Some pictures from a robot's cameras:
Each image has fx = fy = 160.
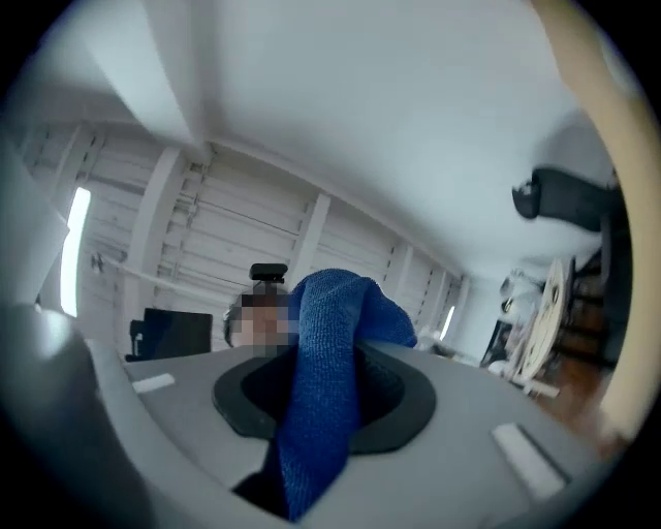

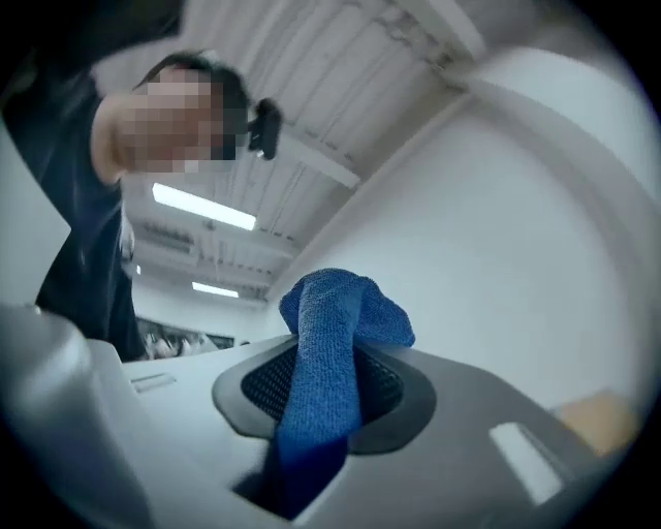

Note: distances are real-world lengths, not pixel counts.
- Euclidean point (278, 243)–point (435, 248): 2.18 metres
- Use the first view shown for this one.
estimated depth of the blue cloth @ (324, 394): 0.06 metres
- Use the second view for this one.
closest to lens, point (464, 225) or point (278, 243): point (464, 225)
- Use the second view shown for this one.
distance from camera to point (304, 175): 1.64 metres
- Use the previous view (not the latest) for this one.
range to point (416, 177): 1.03 metres
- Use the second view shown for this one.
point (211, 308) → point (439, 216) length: 4.23 metres
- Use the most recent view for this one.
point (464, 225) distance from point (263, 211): 2.22 metres
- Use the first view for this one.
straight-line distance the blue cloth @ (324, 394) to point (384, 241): 2.52 metres
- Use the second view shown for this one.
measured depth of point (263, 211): 2.05 metres
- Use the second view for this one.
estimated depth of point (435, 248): 0.81 metres
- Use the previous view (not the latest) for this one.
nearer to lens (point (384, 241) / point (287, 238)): point (287, 238)
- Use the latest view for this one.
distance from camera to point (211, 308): 2.96 metres
